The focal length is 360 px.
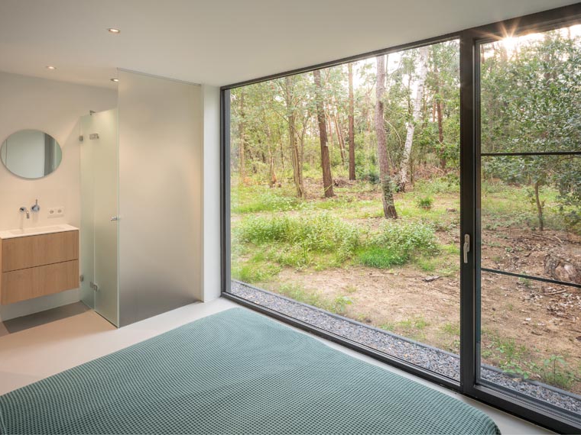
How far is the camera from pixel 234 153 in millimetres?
4292

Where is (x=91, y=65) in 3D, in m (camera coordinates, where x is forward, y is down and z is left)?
(3.22, -1.34, 1.75)

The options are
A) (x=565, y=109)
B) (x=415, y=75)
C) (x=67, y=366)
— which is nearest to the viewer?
(x=565, y=109)

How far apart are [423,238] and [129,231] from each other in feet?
9.30

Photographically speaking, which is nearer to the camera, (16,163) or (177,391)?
(177,391)

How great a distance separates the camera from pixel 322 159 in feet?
13.6

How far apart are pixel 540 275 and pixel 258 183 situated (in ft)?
9.85

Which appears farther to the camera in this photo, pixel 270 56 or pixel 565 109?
pixel 270 56

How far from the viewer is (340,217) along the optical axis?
4.06 meters

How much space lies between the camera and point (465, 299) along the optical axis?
7.91ft

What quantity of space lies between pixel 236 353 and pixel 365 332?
198cm

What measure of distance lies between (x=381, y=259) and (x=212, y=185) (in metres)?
2.03

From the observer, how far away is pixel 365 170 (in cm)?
384

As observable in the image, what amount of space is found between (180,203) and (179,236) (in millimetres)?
354

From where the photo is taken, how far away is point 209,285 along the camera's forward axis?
4.18 metres

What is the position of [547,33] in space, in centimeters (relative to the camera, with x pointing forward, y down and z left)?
(209, -106, -148)

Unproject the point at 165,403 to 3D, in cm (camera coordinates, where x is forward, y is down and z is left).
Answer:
(152, 77, 52)

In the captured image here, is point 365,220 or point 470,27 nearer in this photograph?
point 470,27

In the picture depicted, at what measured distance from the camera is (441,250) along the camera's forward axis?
11.2ft

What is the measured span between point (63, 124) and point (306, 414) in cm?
394

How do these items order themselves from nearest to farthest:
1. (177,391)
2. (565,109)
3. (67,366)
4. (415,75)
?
(177,391), (565,109), (67,366), (415,75)

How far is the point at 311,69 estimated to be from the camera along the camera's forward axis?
10.7 ft

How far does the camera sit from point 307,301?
4136 mm
